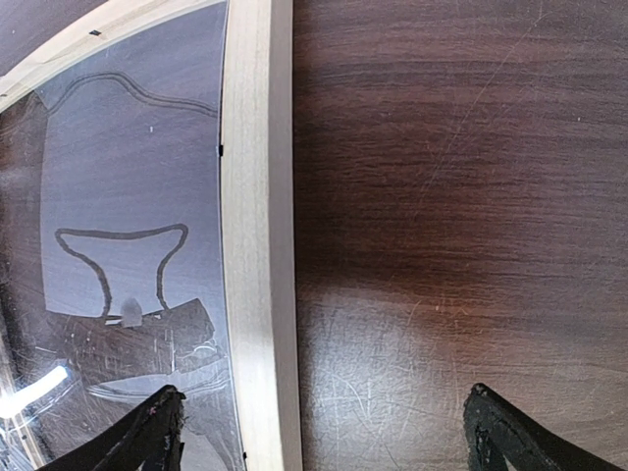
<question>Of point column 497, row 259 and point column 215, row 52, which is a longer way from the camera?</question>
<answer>point column 215, row 52</answer>
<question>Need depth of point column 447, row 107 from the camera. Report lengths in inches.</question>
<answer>4.5 in</answer>
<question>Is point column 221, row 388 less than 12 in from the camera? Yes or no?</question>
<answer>yes</answer>
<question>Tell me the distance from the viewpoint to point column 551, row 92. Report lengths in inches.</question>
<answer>4.0 in</answer>
